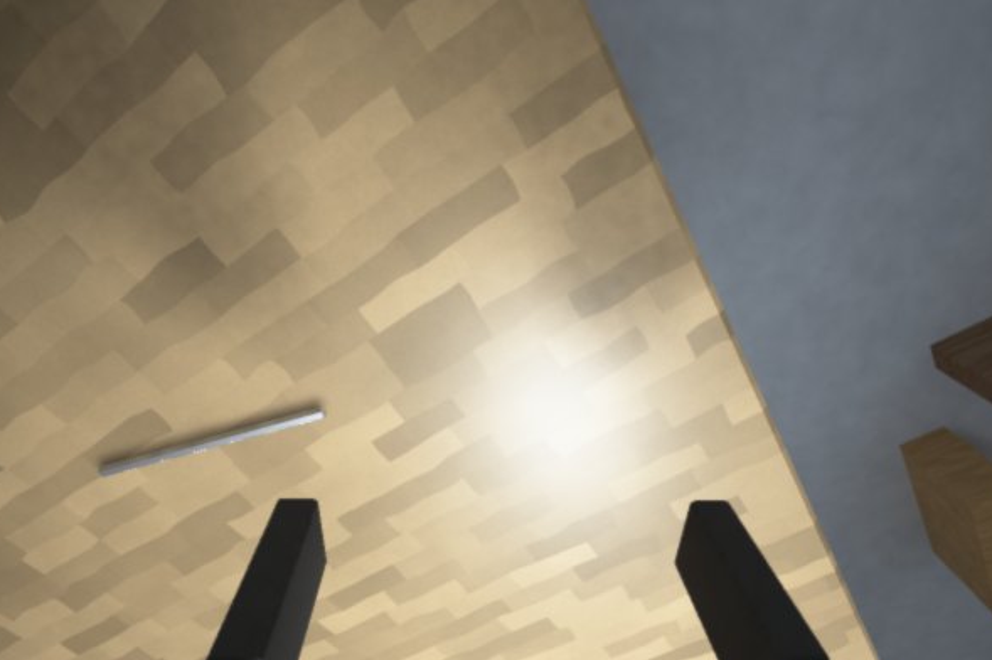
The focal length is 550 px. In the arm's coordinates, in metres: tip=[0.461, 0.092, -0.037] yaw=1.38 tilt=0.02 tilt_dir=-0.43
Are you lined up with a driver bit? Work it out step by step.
Driver bit: at (213, 441)
Where the gripper would land: (493, 407)
Error right in the image: about -0.085 m
Error up in the image: about -0.011 m
Image right, in the arm's axes = (cos(yaw), sin(yaw)) = (cos(1.38), sin(1.38)) = (0.190, 0.982)
Image up, in the arm's axes = (-sin(yaw), cos(yaw)) = (-0.982, 0.190)
Move = error right * image right + error up * image up = -0.085 * (0.190, 0.982) + (-0.011) * (-0.982, 0.190) = (-0.005, -0.086) m
New position = tip + move = (0.461, 0.092) + (-0.005, -0.086) = (0.456, 0.006) m
Length of the move = sqrt((-0.005)^2 + (-0.086)^2) = 0.086 m
Lined up (within 0.02 m)? 0.086 >= 0.02, so no
